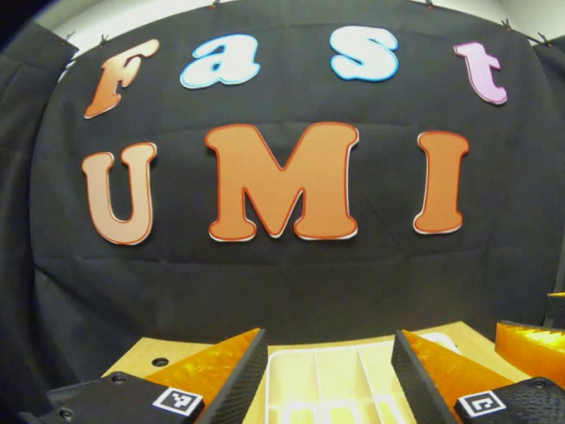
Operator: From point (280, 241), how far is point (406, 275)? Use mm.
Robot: 370mm
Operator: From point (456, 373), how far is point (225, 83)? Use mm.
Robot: 770mm
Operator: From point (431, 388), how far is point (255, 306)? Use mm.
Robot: 688mm
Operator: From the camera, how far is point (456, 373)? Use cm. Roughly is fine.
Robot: 7cm
